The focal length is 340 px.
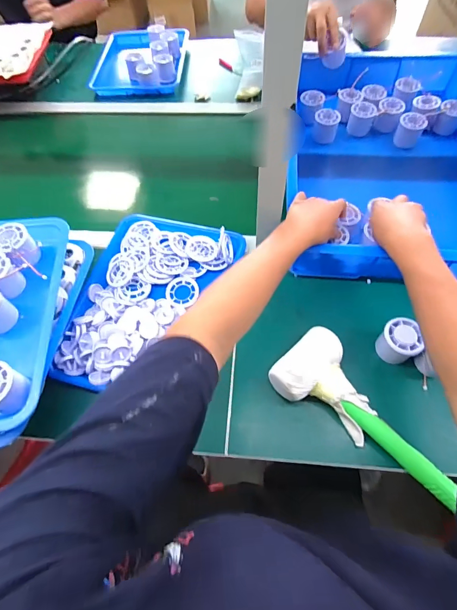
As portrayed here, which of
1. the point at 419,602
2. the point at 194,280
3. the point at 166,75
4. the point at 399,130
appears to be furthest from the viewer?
the point at 166,75

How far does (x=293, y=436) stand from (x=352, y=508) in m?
0.292

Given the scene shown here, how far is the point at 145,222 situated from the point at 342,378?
0.457 meters

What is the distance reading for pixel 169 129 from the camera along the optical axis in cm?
239.7

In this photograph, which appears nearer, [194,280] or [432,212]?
[194,280]

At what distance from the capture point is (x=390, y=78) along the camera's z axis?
838mm

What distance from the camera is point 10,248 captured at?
51.2 centimetres

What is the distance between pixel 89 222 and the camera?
234.0 centimetres

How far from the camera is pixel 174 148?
2506 millimetres

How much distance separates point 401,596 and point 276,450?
25.6 cm

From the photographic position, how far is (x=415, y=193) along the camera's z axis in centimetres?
85.1

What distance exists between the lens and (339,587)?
0.869 ft

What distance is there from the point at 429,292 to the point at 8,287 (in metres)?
0.582

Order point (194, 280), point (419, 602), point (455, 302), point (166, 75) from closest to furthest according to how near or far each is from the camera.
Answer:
point (419, 602)
point (455, 302)
point (194, 280)
point (166, 75)

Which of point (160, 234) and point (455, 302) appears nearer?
point (455, 302)

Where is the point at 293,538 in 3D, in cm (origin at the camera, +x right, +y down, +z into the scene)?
(6.0, 21.3, 31.9)

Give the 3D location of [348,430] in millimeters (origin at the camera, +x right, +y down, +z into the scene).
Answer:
(170, 178, 488)

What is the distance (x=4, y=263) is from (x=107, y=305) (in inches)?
6.29

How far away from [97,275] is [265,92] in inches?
16.24

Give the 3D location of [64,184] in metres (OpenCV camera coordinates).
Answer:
(-0.974, -0.720, 1.995)

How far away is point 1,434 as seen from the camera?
1.489ft

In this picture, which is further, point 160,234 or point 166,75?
point 166,75

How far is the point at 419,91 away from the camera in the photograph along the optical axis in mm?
792
